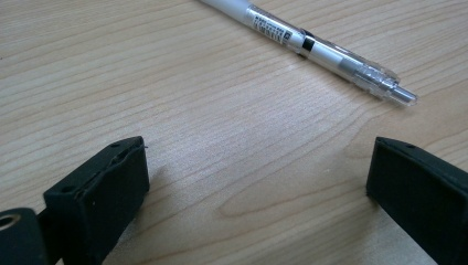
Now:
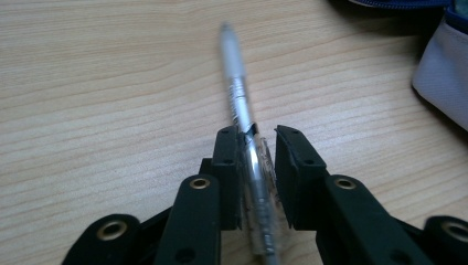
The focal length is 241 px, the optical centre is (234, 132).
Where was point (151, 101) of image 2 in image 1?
[209, 23]
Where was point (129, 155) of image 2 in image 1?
[205, 65]
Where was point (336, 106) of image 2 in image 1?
[372, 11]
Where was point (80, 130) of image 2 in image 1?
[153, 52]
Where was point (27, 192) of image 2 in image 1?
[126, 102]
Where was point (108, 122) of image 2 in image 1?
[176, 43]
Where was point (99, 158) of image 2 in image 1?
[179, 70]
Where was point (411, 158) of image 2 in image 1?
[446, 42]
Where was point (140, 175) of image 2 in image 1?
[220, 78]
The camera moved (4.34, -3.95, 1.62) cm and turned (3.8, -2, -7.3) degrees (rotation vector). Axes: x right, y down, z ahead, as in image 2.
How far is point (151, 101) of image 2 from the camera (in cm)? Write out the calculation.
Match in image 1: (209, 23)
Lens distortion: small
Without the rotation = (209, 23) rotated by (-3.8, 2, 7.3) degrees = (231, 40)
Parallax in x = 231 - 151 = 80 px
Pixels from centre = 231 - 234 = -3 px
Depth = (focal length × move right - pixels from centre × move ahead) / parallax = (241 × 4.34 - (-3) × 1.62) / 80 = (1045.94 - (-4.86)) / 80 = 1050.8 / 80 = 13.1 cm
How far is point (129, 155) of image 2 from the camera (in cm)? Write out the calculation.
Match in image 1: (205, 65)
Lens distortion: small
Without the rotation = (205, 65) rotated by (-3.8, 2, 7.3) degrees = (221, 80)
Parallax in x = 221 - 129 = 92 px
Pixels from centre = 221 - 234 = -13 px
Depth = (focal length × move right - pixels from centre × move ahead) / parallax = (241 × 4.34 - (-13) × 1.62) / 92 = (1045.94 - (-21.06)) / 92 = 1067 / 92 = 11.6 cm
